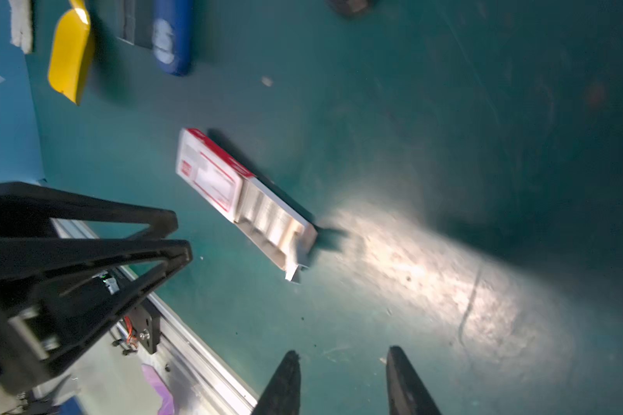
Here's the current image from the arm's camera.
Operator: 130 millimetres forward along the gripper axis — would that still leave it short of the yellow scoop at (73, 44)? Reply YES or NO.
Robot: YES.
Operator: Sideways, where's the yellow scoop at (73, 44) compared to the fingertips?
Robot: Roughly 26.6 centimetres to the left.
